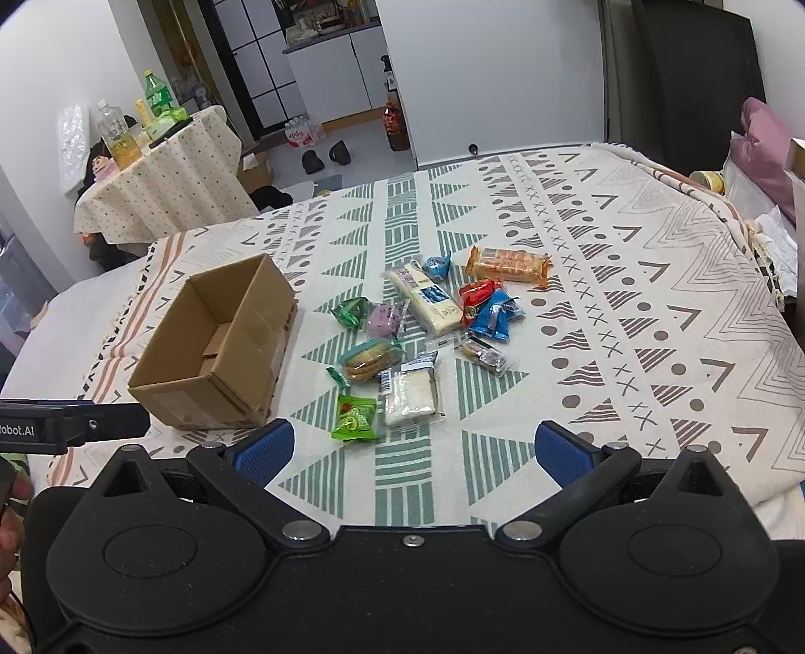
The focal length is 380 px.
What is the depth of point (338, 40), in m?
1.965
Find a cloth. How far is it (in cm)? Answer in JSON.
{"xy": [182, 184], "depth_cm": 83.4}
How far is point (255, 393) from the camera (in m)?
0.361
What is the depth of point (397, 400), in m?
0.342
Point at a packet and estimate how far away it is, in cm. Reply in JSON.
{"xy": [496, 264], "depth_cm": 44.0}
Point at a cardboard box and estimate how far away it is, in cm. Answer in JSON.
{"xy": [255, 173], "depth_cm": 190.9}
